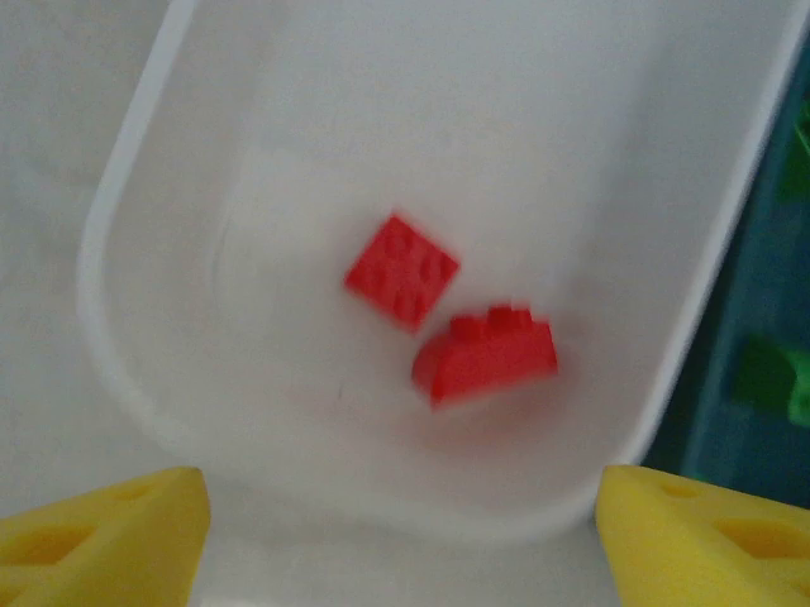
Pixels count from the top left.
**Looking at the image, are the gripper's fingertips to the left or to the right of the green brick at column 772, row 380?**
left

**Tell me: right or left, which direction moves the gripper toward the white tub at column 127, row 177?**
left

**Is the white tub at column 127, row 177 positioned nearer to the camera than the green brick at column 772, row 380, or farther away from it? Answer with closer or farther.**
closer

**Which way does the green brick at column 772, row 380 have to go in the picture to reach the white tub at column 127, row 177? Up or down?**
up

